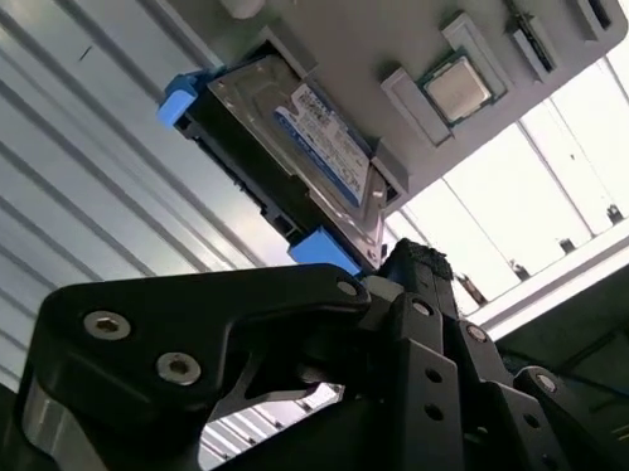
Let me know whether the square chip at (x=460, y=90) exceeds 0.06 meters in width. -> Nope
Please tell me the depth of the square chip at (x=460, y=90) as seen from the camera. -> It's roughly 31.1 centimeters from the lens.
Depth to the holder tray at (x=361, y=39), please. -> The depth is 30.6 centimeters.
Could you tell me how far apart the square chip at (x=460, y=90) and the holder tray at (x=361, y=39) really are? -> 6.9 centimeters
